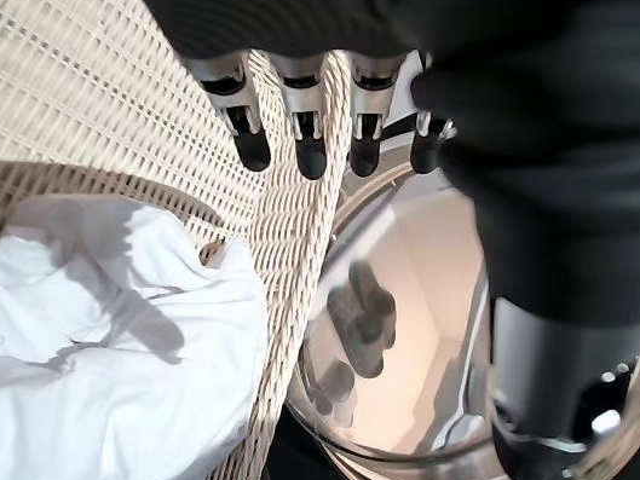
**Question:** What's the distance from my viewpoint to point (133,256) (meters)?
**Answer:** 0.216 meters

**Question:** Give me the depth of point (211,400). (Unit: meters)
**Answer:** 0.206 meters

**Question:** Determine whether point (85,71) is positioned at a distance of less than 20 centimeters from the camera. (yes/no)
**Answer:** no

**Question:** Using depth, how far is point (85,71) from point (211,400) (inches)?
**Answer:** 8.5 inches

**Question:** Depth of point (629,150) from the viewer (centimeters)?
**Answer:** 4.9 centimeters

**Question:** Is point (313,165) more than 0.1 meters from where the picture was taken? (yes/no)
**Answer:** yes

